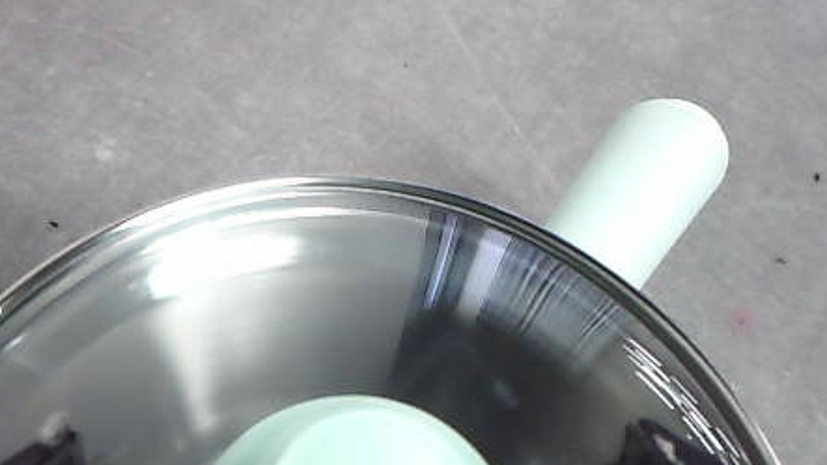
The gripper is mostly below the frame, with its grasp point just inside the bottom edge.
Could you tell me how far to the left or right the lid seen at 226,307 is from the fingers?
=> It comes to 3 centimeters left.
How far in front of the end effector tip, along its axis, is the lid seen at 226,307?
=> I'd say 5 centimeters.
